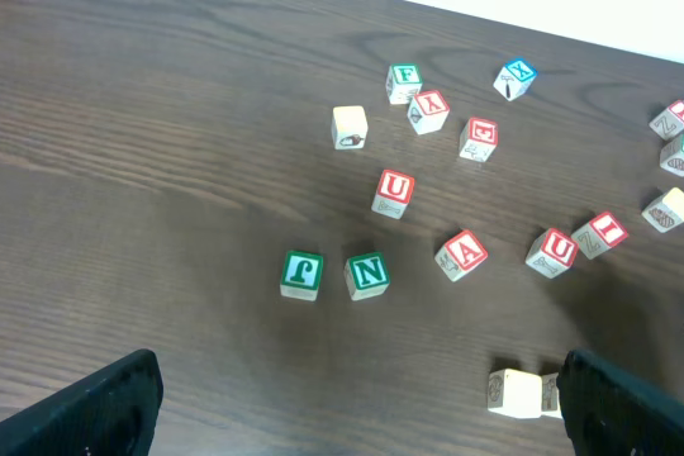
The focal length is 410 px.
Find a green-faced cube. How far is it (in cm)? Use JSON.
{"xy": [300, 278], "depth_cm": 32.6}
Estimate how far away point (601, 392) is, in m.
0.08
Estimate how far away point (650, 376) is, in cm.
36.2
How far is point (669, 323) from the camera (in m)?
0.39
